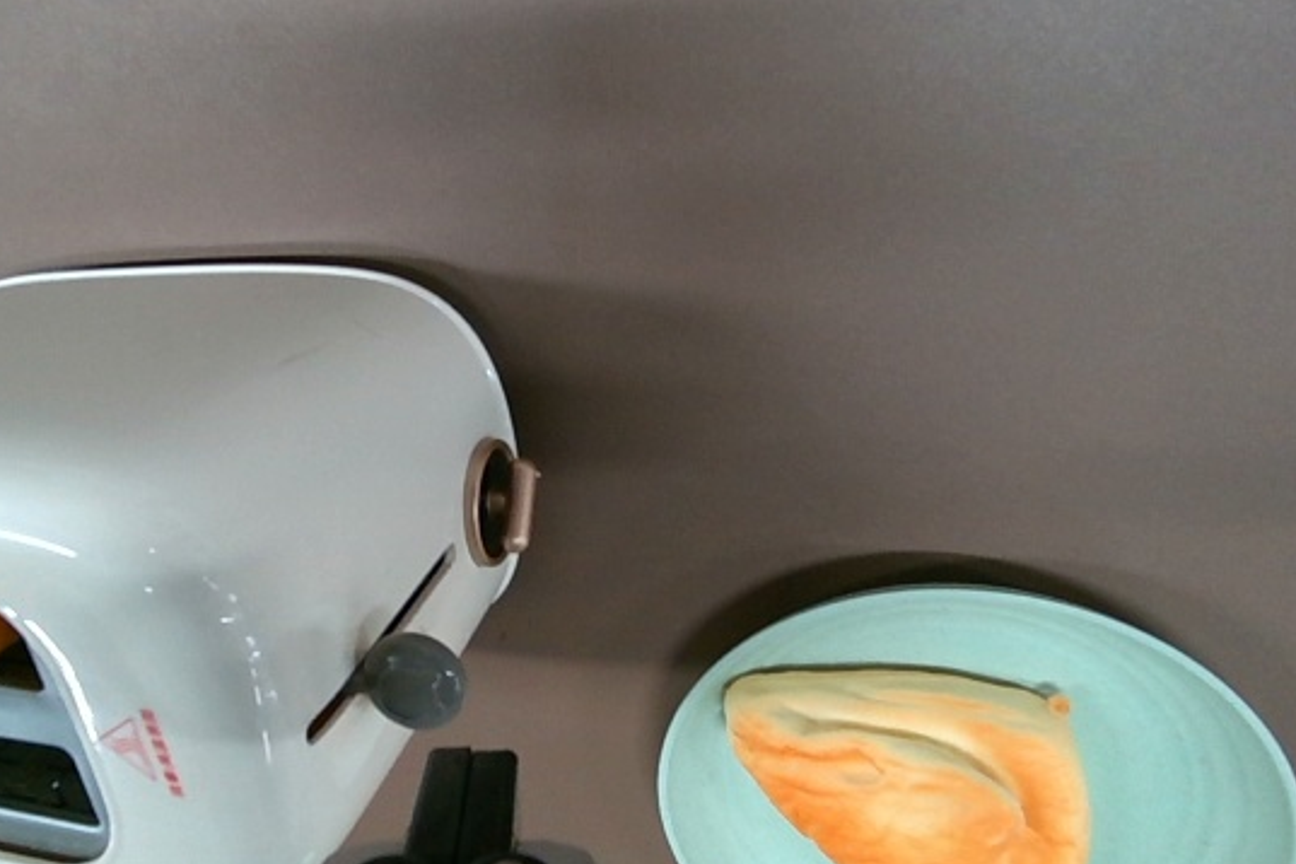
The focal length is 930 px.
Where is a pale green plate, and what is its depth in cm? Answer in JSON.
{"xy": [1232, 771], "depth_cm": 28.8}
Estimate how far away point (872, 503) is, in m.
0.297
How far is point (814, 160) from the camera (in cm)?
25.8
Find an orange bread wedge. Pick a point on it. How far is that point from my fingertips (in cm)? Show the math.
Where the fingertips would meet: at (480, 780), depth ≈ 15.5 cm
Orange bread wedge: at (925, 797), depth ≈ 28.7 cm
Forward = object depth - fingertip depth = 28.7 - 15.5 = 13.2 cm
Right of the fingertips ≈ 13.0 cm
Down from the fingertips ≈ 5.1 cm
Distance = √(forward² + right² + down²) = √(13.2² + 13.0² + 5.1²) = 19.2 cm
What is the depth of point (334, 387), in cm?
23.5
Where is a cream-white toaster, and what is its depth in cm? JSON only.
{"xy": [167, 508], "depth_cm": 18.5}
